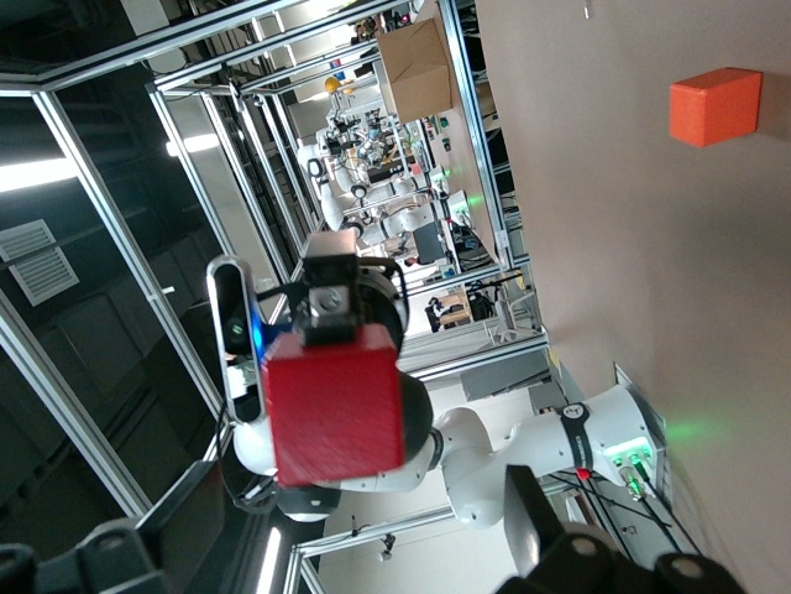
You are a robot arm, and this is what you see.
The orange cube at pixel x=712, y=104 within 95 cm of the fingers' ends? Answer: yes
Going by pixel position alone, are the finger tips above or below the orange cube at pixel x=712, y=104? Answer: below
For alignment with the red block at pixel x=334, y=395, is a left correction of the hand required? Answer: yes
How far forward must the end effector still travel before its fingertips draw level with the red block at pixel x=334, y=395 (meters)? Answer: about 0.071 m
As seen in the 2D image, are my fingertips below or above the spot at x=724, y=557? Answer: above
